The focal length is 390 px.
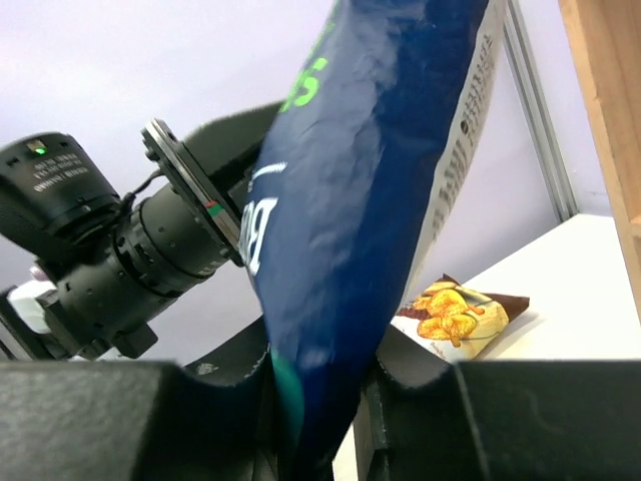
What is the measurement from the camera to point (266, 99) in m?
0.650

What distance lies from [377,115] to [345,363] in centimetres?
5.0

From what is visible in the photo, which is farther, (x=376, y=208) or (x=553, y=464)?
(x=376, y=208)

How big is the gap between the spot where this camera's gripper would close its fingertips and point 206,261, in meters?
0.095

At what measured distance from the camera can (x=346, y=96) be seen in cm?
8.3

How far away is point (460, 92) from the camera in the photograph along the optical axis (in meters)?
0.083

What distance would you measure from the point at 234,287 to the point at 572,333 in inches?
20.77

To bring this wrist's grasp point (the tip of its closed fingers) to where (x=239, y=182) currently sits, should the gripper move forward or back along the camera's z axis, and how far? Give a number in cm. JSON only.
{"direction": "forward", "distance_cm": 3.3}

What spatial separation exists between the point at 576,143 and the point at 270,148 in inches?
32.71

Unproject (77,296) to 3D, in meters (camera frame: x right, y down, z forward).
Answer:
(-0.142, 0.029, 0.223)

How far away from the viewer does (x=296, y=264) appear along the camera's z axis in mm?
81

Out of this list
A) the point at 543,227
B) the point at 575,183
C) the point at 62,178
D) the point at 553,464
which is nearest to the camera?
the point at 553,464

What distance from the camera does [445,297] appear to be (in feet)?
2.006

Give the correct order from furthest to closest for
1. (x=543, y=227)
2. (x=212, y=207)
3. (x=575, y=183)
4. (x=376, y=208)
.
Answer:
(x=543, y=227) > (x=575, y=183) > (x=212, y=207) > (x=376, y=208)

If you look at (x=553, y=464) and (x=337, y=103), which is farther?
(x=337, y=103)

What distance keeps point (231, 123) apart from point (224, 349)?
4.61 inches

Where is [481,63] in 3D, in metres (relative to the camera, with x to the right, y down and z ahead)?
(0.035, -0.040, 0.086)

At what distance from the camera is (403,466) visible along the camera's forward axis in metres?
0.054

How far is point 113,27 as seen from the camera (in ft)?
1.878

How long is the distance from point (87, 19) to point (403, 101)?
0.672 metres

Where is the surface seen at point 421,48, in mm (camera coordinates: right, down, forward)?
(20, -40, 80)

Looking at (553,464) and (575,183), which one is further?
(575,183)

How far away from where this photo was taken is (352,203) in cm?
7.8

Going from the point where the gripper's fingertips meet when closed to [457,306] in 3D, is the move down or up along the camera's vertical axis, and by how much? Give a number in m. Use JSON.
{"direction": "down", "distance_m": 0.072}

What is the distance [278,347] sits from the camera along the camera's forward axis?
81 millimetres

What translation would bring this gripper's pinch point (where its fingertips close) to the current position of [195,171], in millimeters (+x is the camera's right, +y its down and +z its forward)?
(-57, -53, 30)
